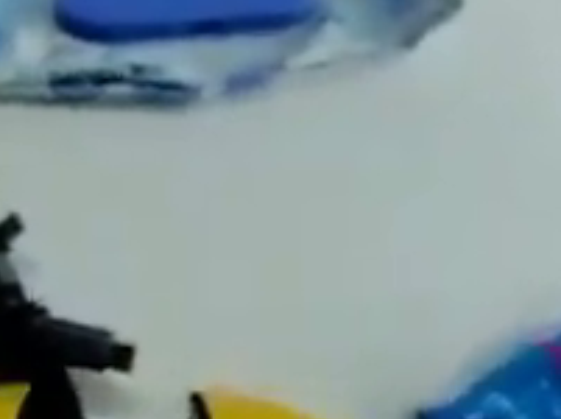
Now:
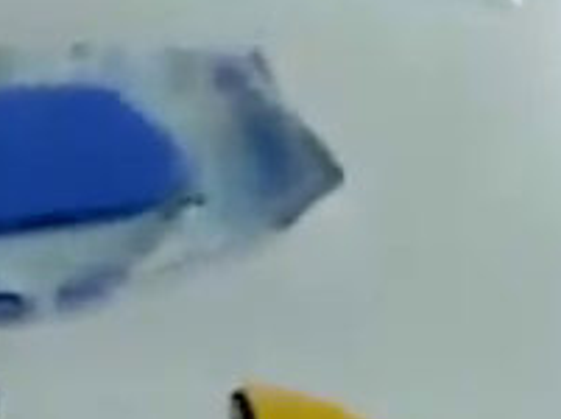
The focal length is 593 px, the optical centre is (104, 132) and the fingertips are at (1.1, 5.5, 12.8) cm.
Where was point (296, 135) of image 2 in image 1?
out of view
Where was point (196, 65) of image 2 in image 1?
out of view
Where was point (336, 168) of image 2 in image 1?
out of view
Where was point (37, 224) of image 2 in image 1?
[195, 31]
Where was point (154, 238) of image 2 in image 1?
[304, 42]
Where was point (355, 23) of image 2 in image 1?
out of view
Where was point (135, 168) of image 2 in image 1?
out of view
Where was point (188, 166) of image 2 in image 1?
out of view
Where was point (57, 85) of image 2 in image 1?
out of view
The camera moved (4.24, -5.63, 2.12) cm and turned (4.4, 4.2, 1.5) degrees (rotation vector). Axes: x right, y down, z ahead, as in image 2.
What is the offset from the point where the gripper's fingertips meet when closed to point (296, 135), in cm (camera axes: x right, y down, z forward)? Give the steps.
Same point in image 1: out of view, so can't triangulate
Depth ≈ 22.1 cm
Right of the camera ≈ 7.4 cm
Down from the camera ≈ 0.1 cm
Offset = (right, down, depth) - fingertips = (7.4, 0.1, 22.1) - (1.1, 5.5, 12.8) = (6.3, -5.4, 9.3) cm
Would closing now pinch that exact spot? no
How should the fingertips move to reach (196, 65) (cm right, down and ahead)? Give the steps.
Same point in image 1: out of view, so can't triangulate
Depth ≈ 26.9 cm
Right of the camera = (x - centre x) * depth / focal length = (196 - 104) * 26.9 / 593 = 4.2 cm
Down from the camera = (y - centre y) * depth / focal length = (65 - 132) * 26.9 / 593 = -3.0 cm
Offset = (right, down, depth) - fingertips = (4.2, -3.0, 26.9) - (1.1, 5.5, 12.8) = (3.1, -8.5, 14.1) cm
Would closing now pinch that exact spot? no
